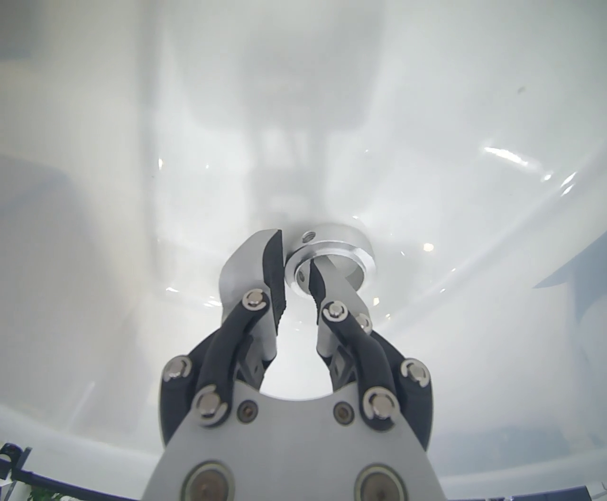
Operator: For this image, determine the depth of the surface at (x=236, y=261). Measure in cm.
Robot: 10.5 cm.
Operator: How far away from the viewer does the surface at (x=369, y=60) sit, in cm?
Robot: 7.3 cm.
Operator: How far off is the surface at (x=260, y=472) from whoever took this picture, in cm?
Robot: 4.8 cm.
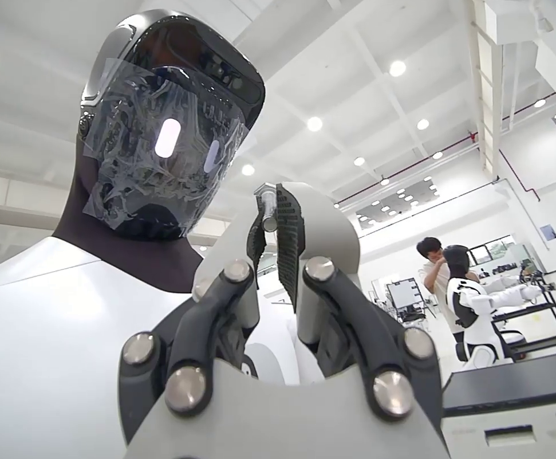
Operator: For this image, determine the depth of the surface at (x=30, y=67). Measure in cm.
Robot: 277.8 cm.
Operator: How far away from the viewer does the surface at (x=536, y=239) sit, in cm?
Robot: 430.9 cm.
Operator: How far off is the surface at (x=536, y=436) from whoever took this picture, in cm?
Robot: 60.0 cm.
